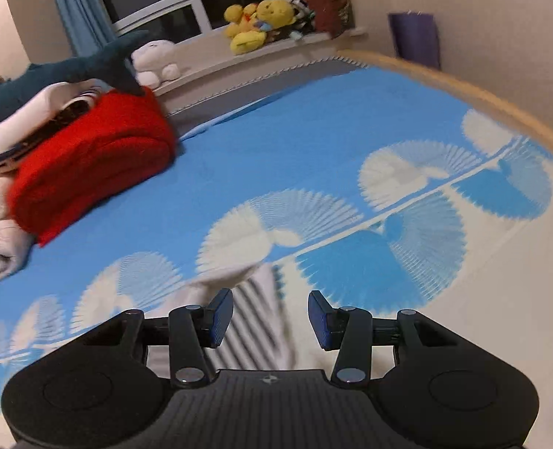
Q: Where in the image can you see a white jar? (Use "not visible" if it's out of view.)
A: not visible
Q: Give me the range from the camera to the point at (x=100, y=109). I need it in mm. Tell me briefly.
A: Somewhere near 614 millimeters.
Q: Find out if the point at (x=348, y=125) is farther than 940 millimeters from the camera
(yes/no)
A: No
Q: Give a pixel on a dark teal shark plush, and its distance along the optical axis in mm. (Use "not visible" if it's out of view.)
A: (x=72, y=70), 567 millimeters
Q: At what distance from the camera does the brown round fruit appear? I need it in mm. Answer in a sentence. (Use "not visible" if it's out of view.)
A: not visible
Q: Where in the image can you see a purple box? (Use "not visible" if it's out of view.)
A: (x=414, y=36)
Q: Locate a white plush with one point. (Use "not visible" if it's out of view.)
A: (x=152, y=60)
